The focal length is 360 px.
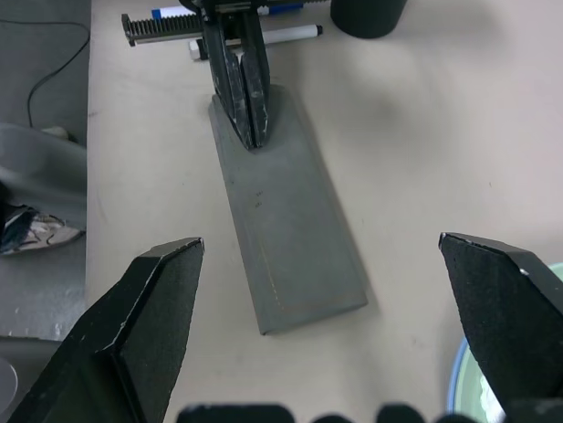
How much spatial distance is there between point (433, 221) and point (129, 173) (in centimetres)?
20.2

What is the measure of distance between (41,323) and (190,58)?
81.7 centimetres

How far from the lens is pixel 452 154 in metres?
0.255

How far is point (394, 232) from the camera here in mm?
227

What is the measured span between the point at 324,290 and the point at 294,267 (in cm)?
2.1

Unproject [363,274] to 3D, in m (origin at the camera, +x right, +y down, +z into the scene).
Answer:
(0.048, 0.037, 0.213)

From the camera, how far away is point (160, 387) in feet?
0.232

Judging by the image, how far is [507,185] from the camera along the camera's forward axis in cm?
24.6

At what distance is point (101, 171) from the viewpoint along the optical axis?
239 millimetres

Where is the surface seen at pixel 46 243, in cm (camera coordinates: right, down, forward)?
(-57.2, 7.8, 86.2)

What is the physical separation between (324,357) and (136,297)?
149 mm

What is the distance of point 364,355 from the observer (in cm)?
19.4

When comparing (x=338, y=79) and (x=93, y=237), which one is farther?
(x=338, y=79)

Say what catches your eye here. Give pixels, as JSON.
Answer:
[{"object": "markers", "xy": [266, 33]}]

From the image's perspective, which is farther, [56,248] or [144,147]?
[56,248]

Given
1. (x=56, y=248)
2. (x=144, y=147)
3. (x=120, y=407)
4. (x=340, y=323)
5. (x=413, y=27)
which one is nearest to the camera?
(x=120, y=407)

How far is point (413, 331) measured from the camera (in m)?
0.201

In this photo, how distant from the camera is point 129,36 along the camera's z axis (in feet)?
0.716
